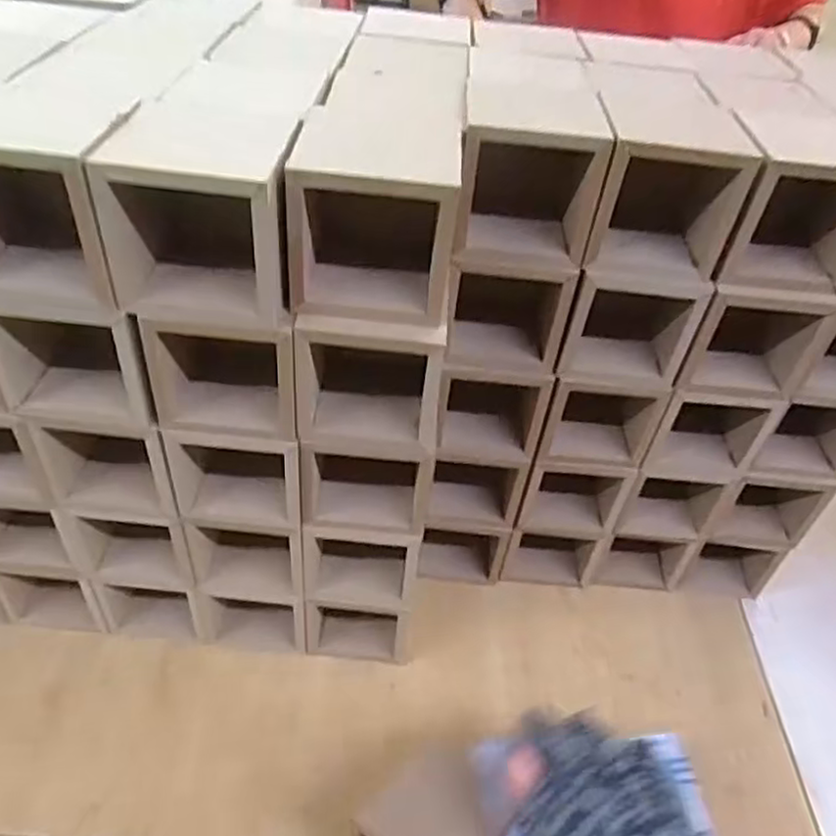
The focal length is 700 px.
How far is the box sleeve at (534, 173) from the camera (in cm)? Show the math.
Endpoints: (531, 55), (531, 267)
True size ≈ 10.6 cm
Size in the image = 267 - 55 = 212 px
Depth = focal length × true size / size in the image = 700 × 10.6 / 212 = 35.0 cm
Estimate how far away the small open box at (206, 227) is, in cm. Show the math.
Endpoints: (189, 102), (190, 319)
True size ≈ 8.6 cm
Size in the image = √((190 - 189)² + (319 - 102)²) = 217 px
Depth = focal length × true size / size in the image = 700 × 8.6 / 217 = 27.7 cm
